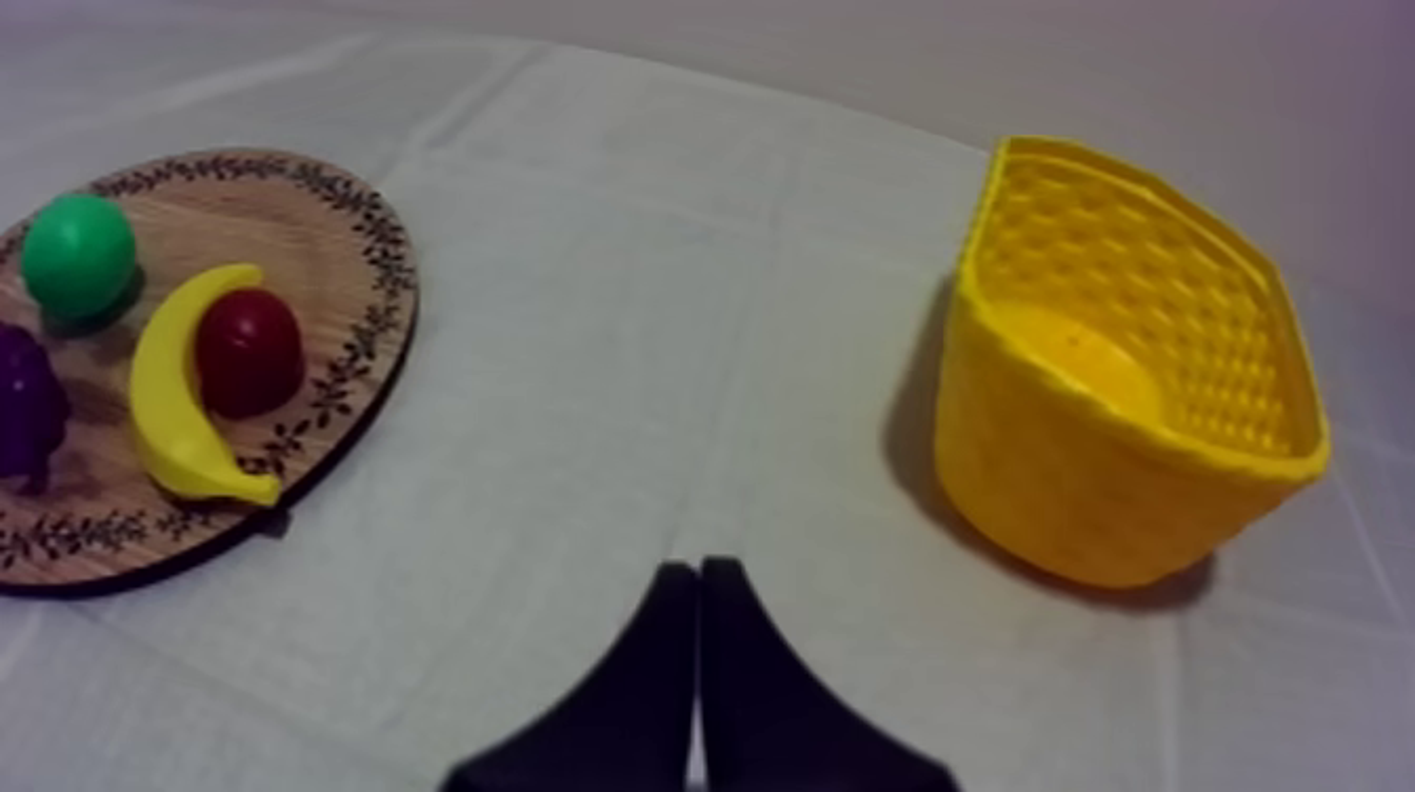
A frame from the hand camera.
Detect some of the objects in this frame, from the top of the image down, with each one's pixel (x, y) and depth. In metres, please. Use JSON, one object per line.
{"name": "round wooden board", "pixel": [323, 239], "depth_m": 0.379}
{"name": "green toy fruit", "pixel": [78, 260], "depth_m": 0.288}
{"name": "red toy fruit", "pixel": [249, 350], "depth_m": 0.284}
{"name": "yellow basket", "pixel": [1127, 386], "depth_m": 0.426}
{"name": "yellow banana", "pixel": [180, 445], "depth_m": 0.251}

